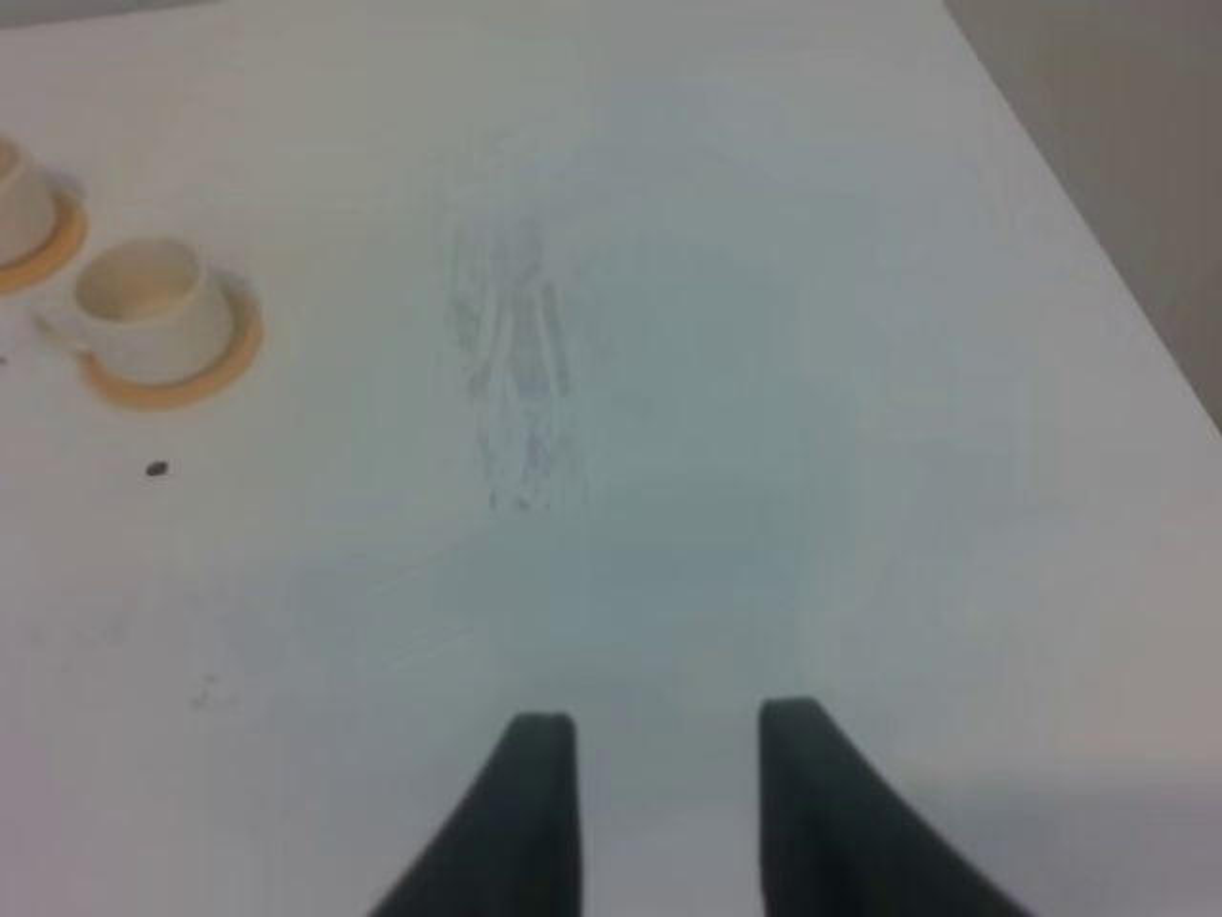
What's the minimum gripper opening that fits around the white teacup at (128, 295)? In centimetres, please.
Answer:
5.5 cm.
